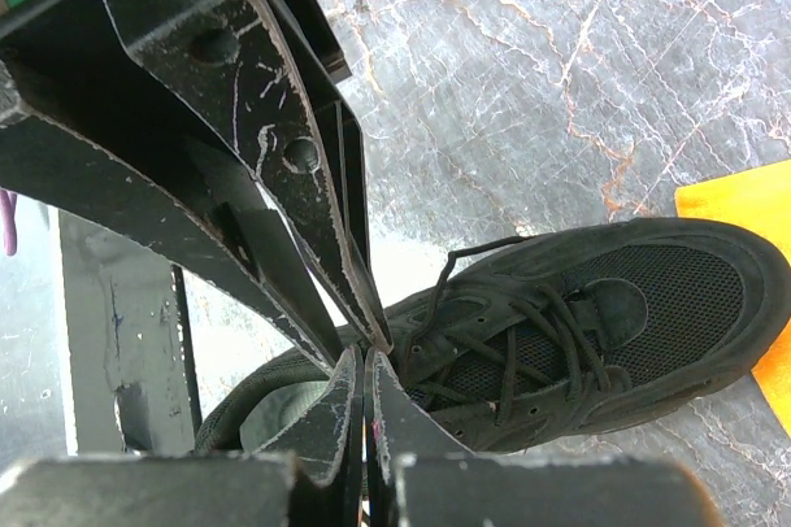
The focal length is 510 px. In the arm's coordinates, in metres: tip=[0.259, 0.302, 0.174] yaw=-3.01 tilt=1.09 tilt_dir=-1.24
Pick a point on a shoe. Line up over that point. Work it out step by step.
Shoe: at (581, 331)
Spot straight below the gripper: (417, 371)
Error right in the image ≈ 0.062 m
Error up in the image ≈ 0.015 m
Image right, in the arm's axes = (cos(yaw), sin(yaw)) = (cos(-3.01), sin(-3.01)) = (-0.991, -0.131)
Image up, in the arm's axes = (-sin(yaw), cos(yaw)) = (0.131, -0.991)
Move = error right · image right + error up · image up = 0.062 · (-0.991, -0.131) + 0.015 · (0.131, -0.991) = (-0.059, -0.023) m
Target = tip + move = (0.259, 0.302) + (-0.059, -0.023) = (0.200, 0.279) m
Length of the move = √((-0.059)² + (-0.023)²) = 0.063 m
Lined up already (within 0.02 m)? 0.063 ≥ 0.02, so no
